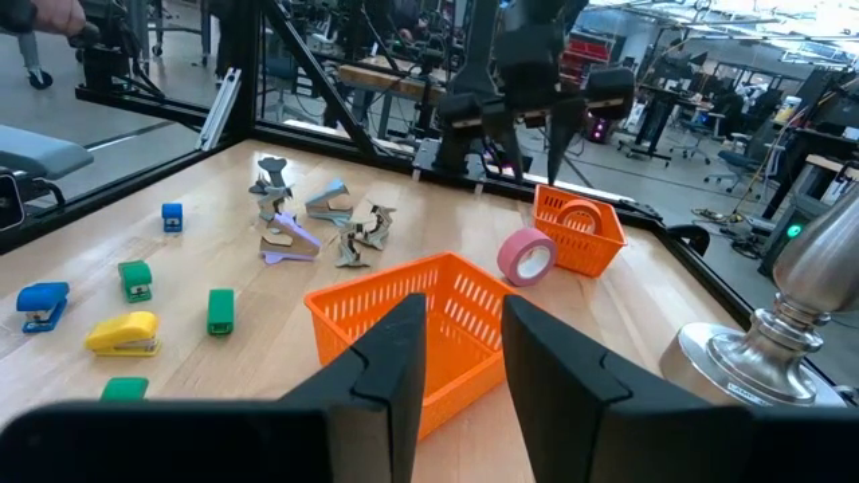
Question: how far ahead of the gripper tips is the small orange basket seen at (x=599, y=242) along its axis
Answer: 38.4 cm.

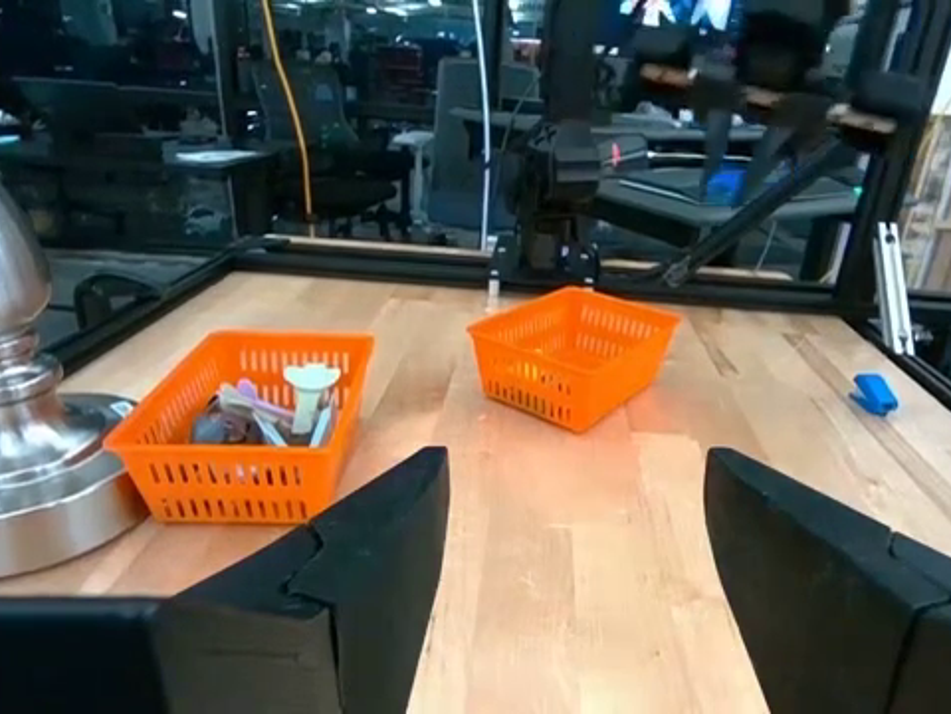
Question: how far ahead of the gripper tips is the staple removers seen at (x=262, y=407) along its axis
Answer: 26.6 cm.

